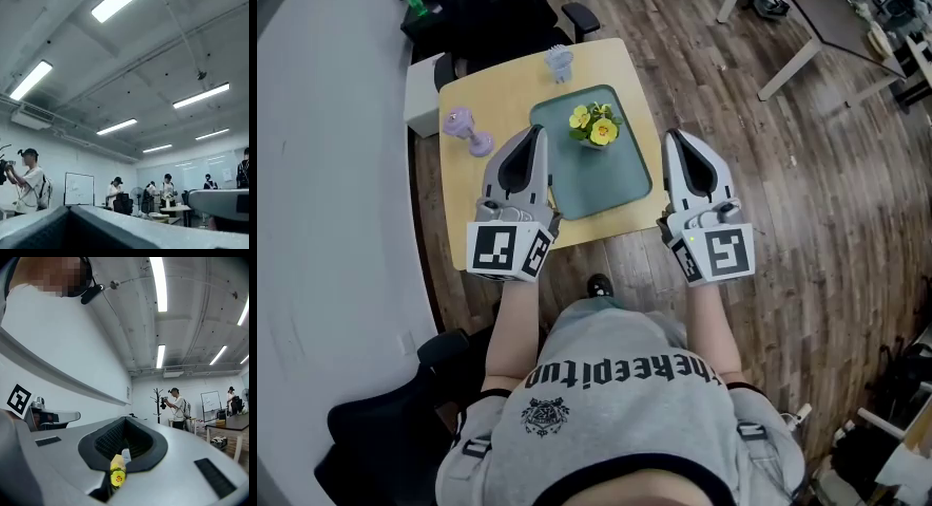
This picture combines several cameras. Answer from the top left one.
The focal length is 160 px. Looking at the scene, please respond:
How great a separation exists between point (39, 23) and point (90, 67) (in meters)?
1.422

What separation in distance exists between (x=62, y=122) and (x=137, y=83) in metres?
2.530

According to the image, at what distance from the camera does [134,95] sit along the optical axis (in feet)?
15.416

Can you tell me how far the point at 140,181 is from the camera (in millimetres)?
7778

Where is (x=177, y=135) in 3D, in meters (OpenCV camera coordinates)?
(2.570, 0.515, 8.053)

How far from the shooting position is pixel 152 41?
9.355 ft

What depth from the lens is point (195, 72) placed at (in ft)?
13.501

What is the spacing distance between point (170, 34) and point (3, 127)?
4.301 meters

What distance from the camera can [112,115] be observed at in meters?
5.568

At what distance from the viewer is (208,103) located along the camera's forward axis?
5681 millimetres

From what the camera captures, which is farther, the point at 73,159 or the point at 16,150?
the point at 73,159

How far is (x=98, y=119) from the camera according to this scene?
18.541 ft

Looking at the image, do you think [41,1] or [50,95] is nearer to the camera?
[41,1]

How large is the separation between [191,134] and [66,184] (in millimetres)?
6134

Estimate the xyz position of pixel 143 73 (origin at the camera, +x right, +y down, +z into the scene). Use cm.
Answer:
(49.5, -120.3, 388.6)

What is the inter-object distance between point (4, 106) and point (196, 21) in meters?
4.631

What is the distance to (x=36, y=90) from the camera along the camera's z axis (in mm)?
3383

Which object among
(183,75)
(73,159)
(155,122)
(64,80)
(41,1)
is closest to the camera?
(41,1)

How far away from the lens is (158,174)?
25.018ft

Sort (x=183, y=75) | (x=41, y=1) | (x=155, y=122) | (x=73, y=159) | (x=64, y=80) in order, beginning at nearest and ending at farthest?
(x=41, y=1) → (x=64, y=80) → (x=183, y=75) → (x=73, y=159) → (x=155, y=122)

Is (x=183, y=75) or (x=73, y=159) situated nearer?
(x=183, y=75)

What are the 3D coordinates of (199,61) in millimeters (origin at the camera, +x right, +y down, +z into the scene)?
(1810, -1443, 3734)

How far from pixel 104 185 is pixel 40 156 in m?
3.050
